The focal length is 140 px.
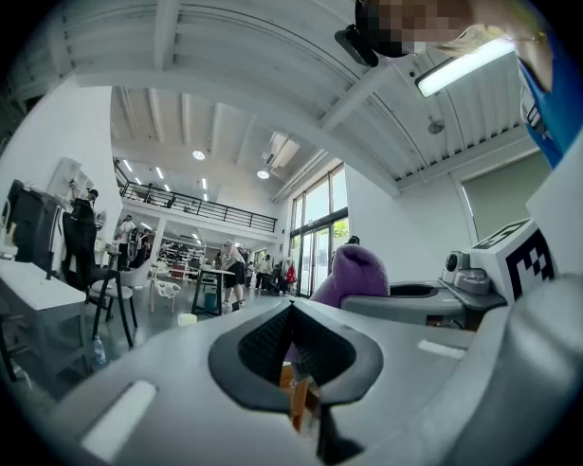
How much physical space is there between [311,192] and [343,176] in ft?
5.493

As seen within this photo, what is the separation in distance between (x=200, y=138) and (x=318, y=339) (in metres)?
6.882

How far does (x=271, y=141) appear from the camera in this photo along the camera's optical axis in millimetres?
4525

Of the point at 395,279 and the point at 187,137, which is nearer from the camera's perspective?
the point at 395,279

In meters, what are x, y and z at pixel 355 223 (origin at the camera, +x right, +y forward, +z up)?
(1.572, 3.306, 0.241)

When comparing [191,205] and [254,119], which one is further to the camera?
[191,205]

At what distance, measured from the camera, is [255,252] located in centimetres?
681.8

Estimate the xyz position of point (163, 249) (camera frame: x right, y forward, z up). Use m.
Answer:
(-5.260, 4.729, -0.700)

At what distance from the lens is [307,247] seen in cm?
533.3

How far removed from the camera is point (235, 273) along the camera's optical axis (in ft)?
8.913

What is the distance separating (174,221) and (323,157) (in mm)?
6380

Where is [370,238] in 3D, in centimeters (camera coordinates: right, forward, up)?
(171.9, 289.4, -11.8)

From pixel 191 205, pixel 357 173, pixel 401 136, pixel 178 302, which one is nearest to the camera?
pixel 401 136

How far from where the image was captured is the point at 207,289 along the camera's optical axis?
3.535 metres

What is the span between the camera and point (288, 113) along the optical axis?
49.52 inches

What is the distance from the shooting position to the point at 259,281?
568.3cm

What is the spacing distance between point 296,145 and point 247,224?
12.959 ft

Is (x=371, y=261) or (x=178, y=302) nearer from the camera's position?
(x=371, y=261)

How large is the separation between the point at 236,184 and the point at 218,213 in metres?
1.566

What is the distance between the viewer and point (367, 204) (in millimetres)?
3078

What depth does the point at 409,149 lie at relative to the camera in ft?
5.559

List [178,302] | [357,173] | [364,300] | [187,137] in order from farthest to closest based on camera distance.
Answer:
[187,137]
[357,173]
[178,302]
[364,300]

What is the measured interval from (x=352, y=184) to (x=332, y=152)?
215.6 cm
